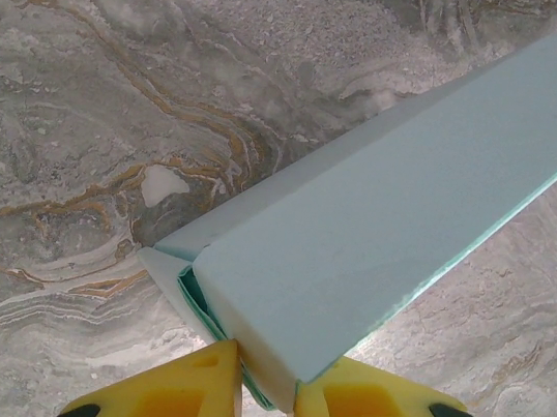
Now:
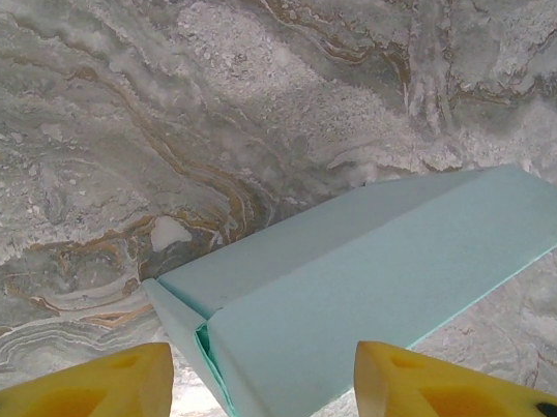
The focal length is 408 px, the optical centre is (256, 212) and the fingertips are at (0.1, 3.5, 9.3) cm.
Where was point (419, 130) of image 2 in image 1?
[440, 50]
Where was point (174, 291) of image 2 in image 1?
[167, 250]
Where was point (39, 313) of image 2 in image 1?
[20, 286]
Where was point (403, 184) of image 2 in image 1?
[421, 97]
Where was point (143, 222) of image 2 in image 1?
[131, 174]
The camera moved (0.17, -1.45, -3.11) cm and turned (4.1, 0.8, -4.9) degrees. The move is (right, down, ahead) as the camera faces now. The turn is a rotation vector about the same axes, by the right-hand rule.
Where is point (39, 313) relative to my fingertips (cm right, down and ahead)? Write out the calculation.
Match in image 1: (20, 286)
Lens distortion: small
With the camera's turn undone = (20, 286) rotated by (-4.1, -0.8, 4.9) degrees = (2, 296)
Shift in x = 2 − 39 = -37 px
Pixels from centre = 2 − 256 = -254 px
Depth = (focal length × move right − pixels from centre × move ahead) ÷ shift = (408 × 0.17 − (-254) × (-3.11)) ÷ (-37) = (69.36 − 789.94) ÷ (-37) = -720.58 ÷ (-37) = 19.5 cm
Right of the camera = (x − centre x) × depth ÷ focal length = (39 − 256) × 19.5 ÷ 408 = -10.4 cm
Down from the camera = (y − centre y) × depth ÷ focal length = (313 − 212) × 19.5 ÷ 408 = 4.8 cm
From the fingertips = (right, down, depth) − fingertips = (-10.4, 4.8, 19.5) − (0.1, 3.5, 9.3) = (-10.5, 1.3, 10.2) cm
Between the fingers? no
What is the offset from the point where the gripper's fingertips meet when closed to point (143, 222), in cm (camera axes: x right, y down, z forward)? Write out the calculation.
Match in image 1: (131, 174)
Lens distortion: small
With the camera's turn undone = (131, 174) rotated by (-4.1, -0.8, 4.9) degrees = (128, 192)
Shift in y = 192 − 222 = -30 px
Pixels from centre = 192 − 212 = -20 px
Depth = (focal length × move down − pixels from centre × move ahead) ÷ shift = (408 × (-1.45) − (-20) × (-3.11)) ÷ (-30) = (-591.6 − 62.2) ÷ (-30) = -653.8 ÷ (-30) = 21.8 cm
Right of the camera = (x − centre x) × depth ÷ focal length = (143 − 256) × 21.8 ÷ 408 = -6.0 cm
Down from the camera = (y − centre y) × depth ÷ focal length = (222 − 212) × 21.8 ÷ 408 = 0.5 cm
From the fingertips = (right, down, depth) − fingertips = (-6.0, 0.5, 21.8) − (0.1, 3.5, 9.3) = (-6.1, -3.0, 12.5) cm
Between the fingers? no
